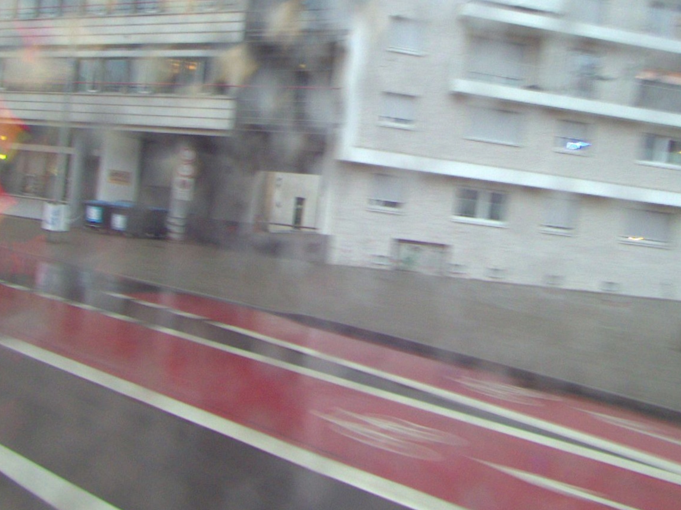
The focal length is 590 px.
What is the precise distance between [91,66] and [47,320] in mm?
21808

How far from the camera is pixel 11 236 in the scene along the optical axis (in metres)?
20.7

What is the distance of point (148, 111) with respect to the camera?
2459 cm

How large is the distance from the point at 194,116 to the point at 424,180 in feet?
31.5

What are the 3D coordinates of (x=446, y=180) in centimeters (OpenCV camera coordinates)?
(422, -282, 2280)

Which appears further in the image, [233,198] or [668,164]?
[233,198]

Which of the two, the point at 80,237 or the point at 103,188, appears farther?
the point at 103,188

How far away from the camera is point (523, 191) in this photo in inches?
905

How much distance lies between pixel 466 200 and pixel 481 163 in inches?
63.5

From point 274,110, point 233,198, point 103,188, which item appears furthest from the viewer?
point 233,198

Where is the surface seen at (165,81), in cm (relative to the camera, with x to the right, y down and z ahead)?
(-693, -666, 2408)

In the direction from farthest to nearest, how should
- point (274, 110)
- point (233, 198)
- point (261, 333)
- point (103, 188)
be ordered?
point (233, 198), point (103, 188), point (274, 110), point (261, 333)

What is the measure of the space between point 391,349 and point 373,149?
1399 cm

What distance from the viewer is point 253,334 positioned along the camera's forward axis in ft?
28.4

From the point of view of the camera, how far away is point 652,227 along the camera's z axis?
23.5m

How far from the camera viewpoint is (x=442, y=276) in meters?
22.8

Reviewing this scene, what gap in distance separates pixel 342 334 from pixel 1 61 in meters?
27.5

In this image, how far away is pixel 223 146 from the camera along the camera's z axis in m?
26.7

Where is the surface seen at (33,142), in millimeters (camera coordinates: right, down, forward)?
(-14945, -5280, 30097)

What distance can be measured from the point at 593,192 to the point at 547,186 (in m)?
1.96

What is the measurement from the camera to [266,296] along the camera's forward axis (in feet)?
42.1

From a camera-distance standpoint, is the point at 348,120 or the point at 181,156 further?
the point at 181,156

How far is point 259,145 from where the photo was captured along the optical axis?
24.8m
